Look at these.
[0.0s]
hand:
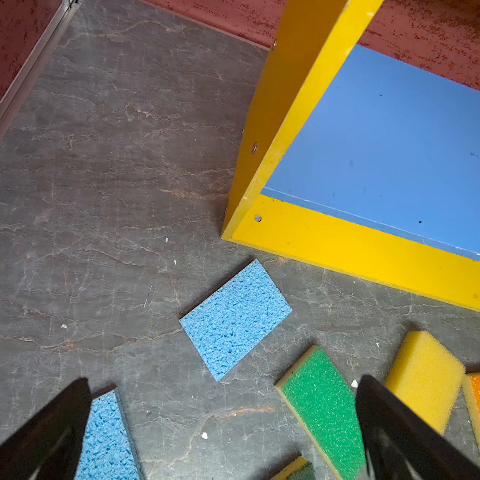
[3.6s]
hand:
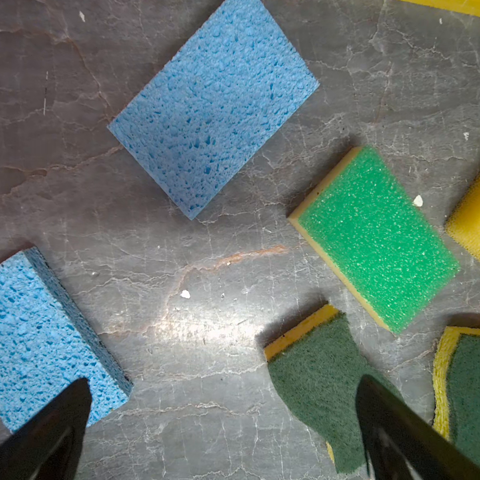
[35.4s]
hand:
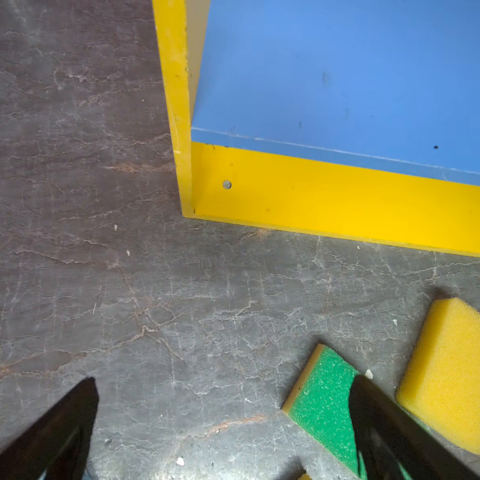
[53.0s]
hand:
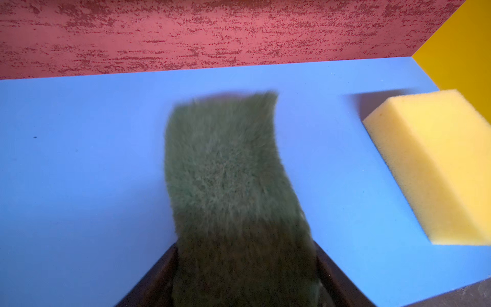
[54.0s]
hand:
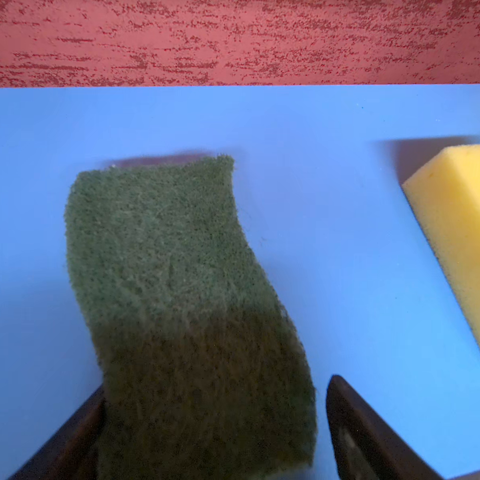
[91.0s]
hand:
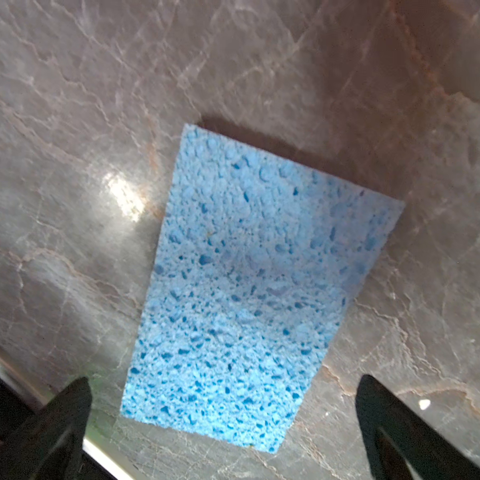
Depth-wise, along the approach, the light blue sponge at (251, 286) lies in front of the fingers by 0.019 meters.
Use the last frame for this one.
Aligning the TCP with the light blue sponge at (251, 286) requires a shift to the right.
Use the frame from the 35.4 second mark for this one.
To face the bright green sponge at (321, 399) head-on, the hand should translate 0.086 meters right and 0.137 meters down.
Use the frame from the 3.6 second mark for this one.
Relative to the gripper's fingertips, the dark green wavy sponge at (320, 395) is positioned 0.070 meters right, 0.096 meters down and 0.064 meters forward.
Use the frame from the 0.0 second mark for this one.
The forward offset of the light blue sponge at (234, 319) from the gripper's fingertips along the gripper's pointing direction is 0.184 meters.
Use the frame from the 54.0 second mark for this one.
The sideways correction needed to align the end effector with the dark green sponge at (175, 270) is 0.018 meters left.
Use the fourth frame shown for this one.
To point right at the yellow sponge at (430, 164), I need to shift 0.124 meters right and 0.030 meters up.
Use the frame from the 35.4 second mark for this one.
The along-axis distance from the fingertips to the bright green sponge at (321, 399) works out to 0.090 meters.
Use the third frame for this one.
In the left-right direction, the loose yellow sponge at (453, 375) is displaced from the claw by 0.212 meters right.
